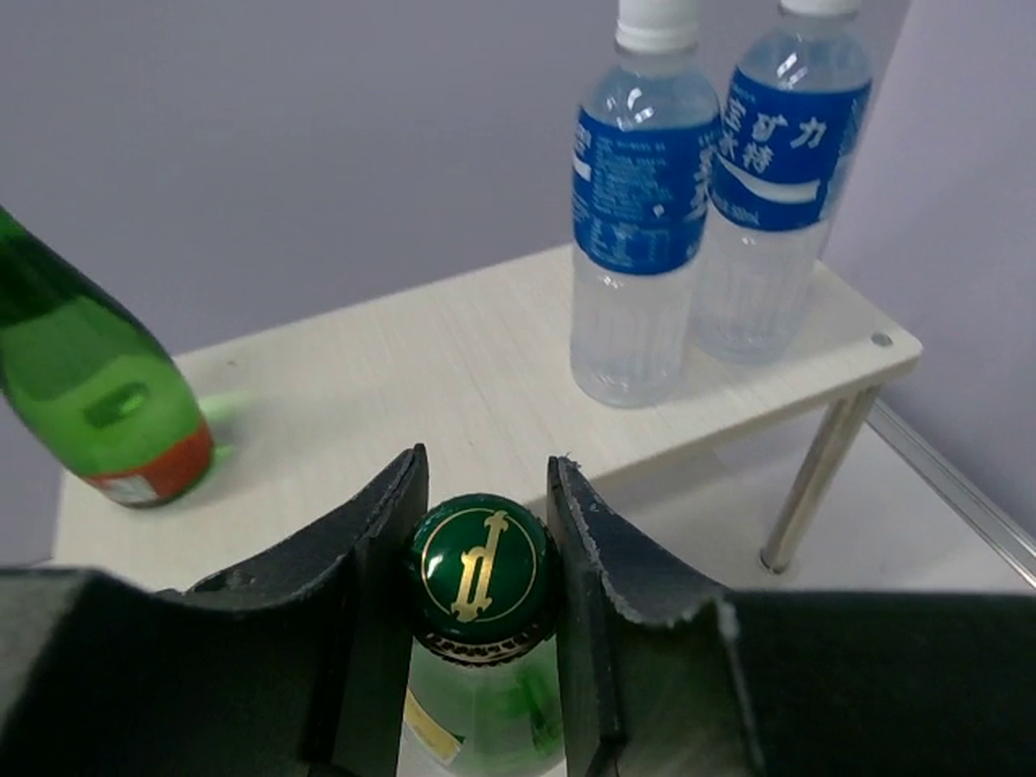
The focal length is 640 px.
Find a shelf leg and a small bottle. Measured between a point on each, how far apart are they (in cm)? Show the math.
Shelf leg: at (847, 413), depth ~ 43.5 cm
Small bottle: at (649, 117), depth ~ 25.6 cm
Gap across the image ~ 21.6 cm
Depth gap = 43.5 - 25.6 = 17.9 cm
Distance = sqrt(gap across the image**2 + depth gap**2) = sqrt(21.6**2 + 17.9**2) = 28.1 cm
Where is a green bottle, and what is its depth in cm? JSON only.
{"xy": [88, 379], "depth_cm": 27.6}
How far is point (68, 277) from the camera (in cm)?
26.5
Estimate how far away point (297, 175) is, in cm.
53.6
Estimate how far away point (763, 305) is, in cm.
35.6
